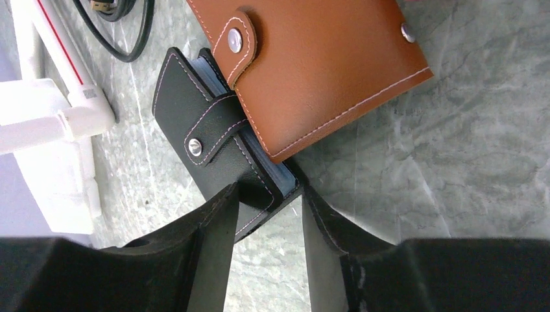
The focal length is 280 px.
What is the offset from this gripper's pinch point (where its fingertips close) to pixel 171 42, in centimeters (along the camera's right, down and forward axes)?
(-6.9, -9.6, 4.4)

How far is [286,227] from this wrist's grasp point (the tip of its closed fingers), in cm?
4.0

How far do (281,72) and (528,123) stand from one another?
0.082 m

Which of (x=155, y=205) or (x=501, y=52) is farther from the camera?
(x=155, y=205)

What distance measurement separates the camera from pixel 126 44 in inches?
9.46

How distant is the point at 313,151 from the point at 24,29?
47.0cm

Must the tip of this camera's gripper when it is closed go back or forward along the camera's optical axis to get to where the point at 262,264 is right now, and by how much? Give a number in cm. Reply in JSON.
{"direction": "forward", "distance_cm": 6.3}

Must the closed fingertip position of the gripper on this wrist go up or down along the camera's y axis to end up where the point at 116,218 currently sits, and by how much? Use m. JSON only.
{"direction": "down", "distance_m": 0.093}

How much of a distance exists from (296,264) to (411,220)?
0.294 feet

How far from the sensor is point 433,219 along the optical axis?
112 mm

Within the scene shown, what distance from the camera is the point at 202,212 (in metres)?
0.100

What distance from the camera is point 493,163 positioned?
9.2cm

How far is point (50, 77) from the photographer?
0.464 metres

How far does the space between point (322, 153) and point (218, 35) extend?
0.074m

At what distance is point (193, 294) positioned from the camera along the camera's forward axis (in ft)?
0.229

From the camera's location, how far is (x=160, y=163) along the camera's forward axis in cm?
27.5

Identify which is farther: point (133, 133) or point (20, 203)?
point (20, 203)

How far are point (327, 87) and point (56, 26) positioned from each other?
1.139 ft

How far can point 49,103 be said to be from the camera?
0.424 m

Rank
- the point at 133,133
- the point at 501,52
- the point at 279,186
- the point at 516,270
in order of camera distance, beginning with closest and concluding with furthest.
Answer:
the point at 516,270, the point at 501,52, the point at 279,186, the point at 133,133

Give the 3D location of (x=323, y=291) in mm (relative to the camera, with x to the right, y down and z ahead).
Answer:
(11, 35, 72)

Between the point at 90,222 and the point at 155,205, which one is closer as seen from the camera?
the point at 155,205

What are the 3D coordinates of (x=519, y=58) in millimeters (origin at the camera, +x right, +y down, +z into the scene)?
(69, -28, 80)

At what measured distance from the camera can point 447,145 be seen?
0.100 meters

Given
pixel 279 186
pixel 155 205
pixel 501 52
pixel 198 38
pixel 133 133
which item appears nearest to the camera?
pixel 501 52

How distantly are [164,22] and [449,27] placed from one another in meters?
0.175

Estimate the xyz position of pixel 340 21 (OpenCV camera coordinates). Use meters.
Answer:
(0.020, -0.043, 0.091)
